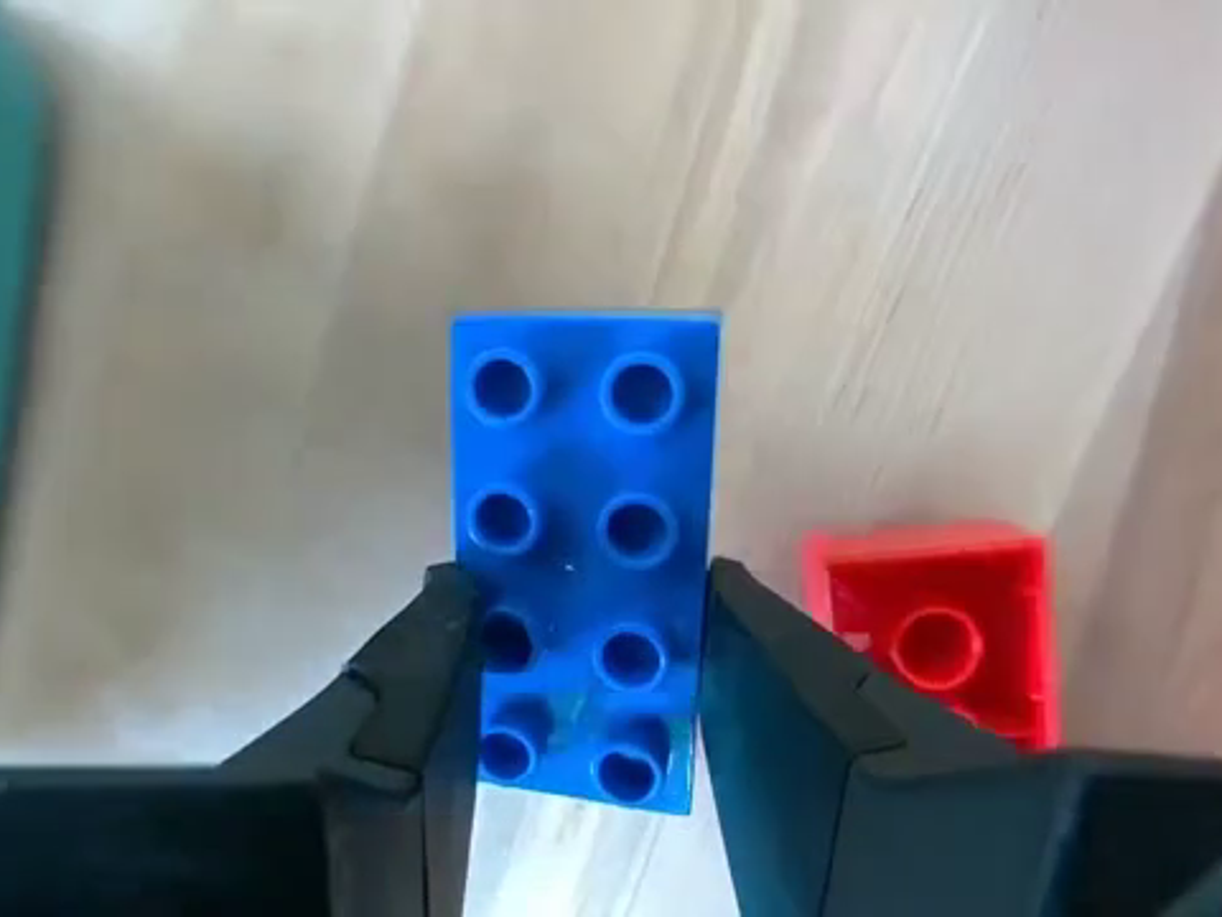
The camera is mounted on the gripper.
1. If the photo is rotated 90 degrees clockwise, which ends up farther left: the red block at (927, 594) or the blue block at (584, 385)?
the red block
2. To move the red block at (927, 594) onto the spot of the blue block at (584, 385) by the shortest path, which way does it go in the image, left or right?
left
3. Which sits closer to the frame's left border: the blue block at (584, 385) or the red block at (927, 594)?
the blue block
